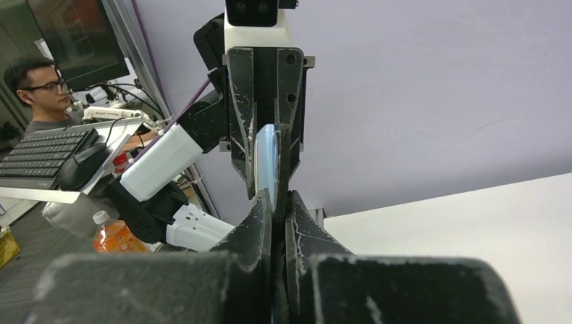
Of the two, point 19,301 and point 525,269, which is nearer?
point 525,269

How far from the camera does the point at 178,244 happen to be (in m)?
0.530

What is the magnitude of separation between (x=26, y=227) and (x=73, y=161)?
3729 mm

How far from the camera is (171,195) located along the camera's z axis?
540 mm

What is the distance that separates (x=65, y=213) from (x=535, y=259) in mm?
1609

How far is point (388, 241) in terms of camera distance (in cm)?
68.0

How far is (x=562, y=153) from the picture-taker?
720 millimetres

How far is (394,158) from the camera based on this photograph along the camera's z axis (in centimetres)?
76.5

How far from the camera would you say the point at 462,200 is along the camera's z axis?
0.721 meters

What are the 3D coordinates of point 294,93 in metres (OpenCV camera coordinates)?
(0.007, -0.054, 0.249)

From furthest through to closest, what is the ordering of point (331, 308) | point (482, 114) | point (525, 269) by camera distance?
point (482, 114) > point (525, 269) > point (331, 308)

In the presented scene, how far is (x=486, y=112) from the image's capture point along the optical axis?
692 mm

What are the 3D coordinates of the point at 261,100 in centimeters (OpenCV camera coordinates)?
(-2.1, -5.2, 26.4)

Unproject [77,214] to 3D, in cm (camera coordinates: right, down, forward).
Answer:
(-91.2, 22.7, 135.1)

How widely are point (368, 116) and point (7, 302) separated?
2860 millimetres

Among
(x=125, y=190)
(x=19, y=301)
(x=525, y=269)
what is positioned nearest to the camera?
(x=125, y=190)

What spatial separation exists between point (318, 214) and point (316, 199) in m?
0.041

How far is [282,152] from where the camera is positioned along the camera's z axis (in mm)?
125

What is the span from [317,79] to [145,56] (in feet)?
1.243

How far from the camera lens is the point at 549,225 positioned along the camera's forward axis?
59.7 cm

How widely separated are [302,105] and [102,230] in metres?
0.681

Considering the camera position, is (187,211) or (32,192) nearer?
(187,211)

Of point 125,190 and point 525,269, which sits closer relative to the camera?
point 125,190
